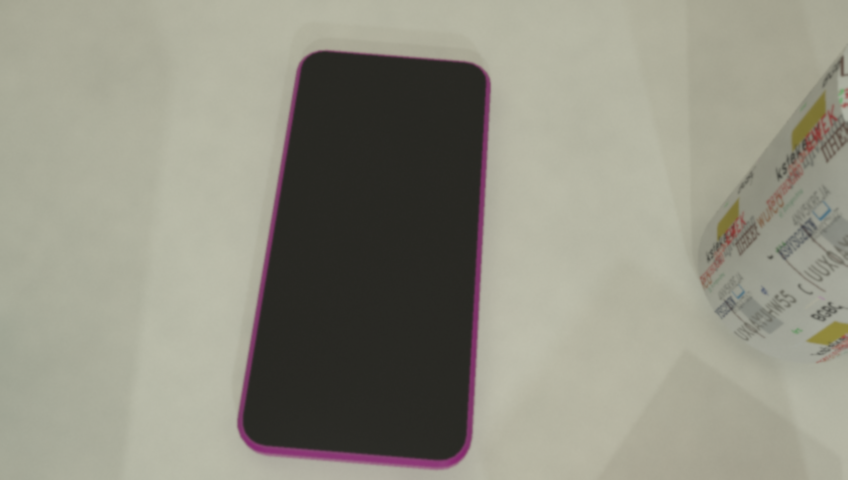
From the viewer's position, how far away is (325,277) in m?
0.294

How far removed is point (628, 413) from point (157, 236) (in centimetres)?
17.9

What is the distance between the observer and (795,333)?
26.8cm

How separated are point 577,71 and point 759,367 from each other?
136 mm

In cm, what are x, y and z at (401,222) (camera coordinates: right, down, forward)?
(-0.8, -0.6, 30.4)

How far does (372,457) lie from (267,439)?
3.4 cm

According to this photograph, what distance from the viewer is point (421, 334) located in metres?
0.286

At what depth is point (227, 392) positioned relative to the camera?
0.285 m

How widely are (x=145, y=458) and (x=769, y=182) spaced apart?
21.3cm

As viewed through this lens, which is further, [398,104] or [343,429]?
[398,104]

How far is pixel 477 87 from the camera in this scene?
32.9 cm

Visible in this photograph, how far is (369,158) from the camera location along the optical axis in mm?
314

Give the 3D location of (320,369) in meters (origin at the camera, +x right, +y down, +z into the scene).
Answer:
(-0.035, 0.043, 0.280)

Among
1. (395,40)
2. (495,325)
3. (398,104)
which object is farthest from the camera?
(395,40)

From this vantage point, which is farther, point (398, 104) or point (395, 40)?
point (395, 40)

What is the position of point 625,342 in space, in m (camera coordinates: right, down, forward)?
(0.071, 0.036, 0.296)

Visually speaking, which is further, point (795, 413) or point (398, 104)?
point (398, 104)

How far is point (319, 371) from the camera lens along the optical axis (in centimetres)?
28.0

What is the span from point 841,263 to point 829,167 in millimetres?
31

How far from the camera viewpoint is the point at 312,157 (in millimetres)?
314

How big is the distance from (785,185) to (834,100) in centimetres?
3.3

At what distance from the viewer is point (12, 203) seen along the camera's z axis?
312 mm

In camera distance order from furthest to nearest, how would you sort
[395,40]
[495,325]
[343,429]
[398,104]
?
[395,40] → [398,104] → [495,325] → [343,429]
